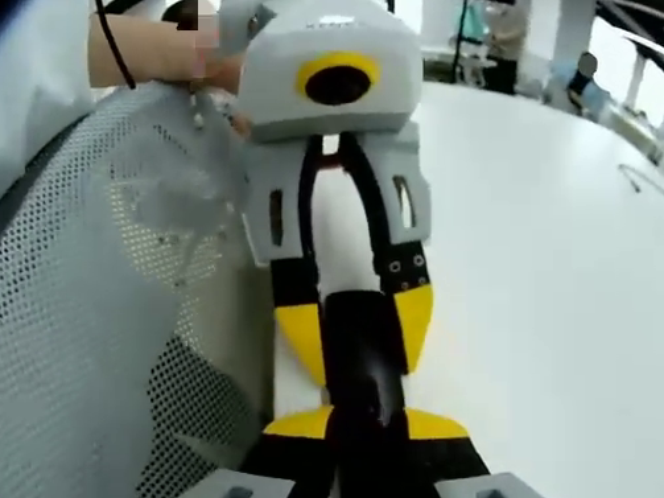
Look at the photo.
Q: Estimate how far the surface at (460,159) lies from the surface at (239,476) in the physical scene. (Unit: centimeters) No need to be exact. Digits only.
A: 36
Q: which one is more distant the surface at (487,457) or the surface at (312,57)
A: surface at (487,457)
Q: Which one is more distant from the lens: the surface at (308,91) or the surface at (526,181)?
A: surface at (526,181)
Q: Depth of the surface at (460,159) from the viewer? (Unit: centimeters) No need to be exact. Digits only.
A: 31
Q: Tell me: the surface at (239,476) or the surface at (478,276), which is nearer the camera?
A: surface at (239,476)
